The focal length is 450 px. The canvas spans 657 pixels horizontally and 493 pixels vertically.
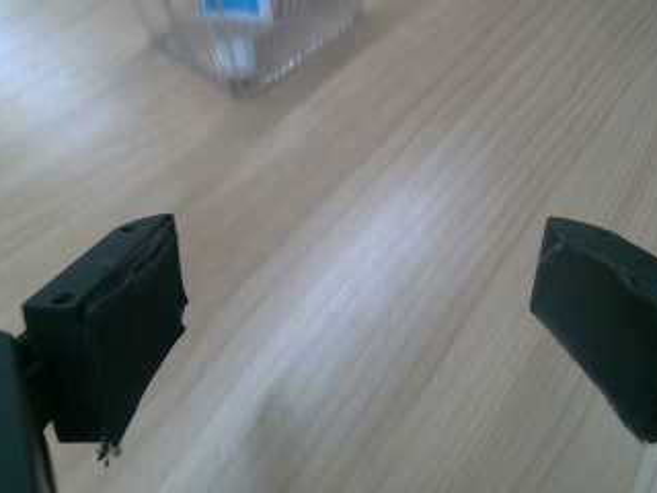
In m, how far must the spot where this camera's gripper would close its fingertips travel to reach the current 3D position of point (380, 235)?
0.07

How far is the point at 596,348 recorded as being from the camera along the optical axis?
0.08 meters

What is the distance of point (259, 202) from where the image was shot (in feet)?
0.63

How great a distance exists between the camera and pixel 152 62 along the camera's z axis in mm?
241

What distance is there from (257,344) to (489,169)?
0.13 m

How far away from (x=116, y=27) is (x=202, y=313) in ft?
0.63

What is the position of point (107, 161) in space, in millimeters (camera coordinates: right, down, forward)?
(-102, -40, 207)

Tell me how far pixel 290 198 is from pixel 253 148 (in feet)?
0.11

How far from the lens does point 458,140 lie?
0.681 feet

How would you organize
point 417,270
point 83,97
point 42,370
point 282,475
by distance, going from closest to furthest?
1. point 42,370
2. point 282,475
3. point 417,270
4. point 83,97

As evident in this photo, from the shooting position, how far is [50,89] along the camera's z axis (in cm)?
23.2

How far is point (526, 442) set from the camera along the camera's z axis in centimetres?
14.3

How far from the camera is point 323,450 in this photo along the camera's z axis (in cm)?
14.3

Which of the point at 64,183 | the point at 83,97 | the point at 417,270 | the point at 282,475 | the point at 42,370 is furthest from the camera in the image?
the point at 83,97

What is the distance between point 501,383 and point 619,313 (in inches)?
3.30

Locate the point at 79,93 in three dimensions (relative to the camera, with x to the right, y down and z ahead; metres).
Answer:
(-0.129, -0.079, 0.230)

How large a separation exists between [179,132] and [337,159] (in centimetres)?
7.8

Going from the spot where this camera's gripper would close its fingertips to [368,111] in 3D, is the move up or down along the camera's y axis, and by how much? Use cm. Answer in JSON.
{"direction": "up", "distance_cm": 6.8}

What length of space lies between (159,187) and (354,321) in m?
0.10

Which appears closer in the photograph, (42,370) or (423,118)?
(42,370)

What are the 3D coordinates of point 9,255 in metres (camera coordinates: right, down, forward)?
(-0.131, 0.004, 0.182)

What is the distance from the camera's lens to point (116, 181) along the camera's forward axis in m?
0.20

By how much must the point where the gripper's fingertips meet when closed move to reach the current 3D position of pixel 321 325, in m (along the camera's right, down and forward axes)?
(-0.013, 0.027, 0.052)

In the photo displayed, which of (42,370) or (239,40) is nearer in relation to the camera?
(42,370)

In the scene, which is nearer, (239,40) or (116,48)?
(239,40)

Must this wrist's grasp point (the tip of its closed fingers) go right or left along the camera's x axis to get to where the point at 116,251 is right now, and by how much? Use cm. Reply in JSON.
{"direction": "left", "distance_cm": 5.0}

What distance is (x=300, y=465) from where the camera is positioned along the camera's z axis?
0.463ft
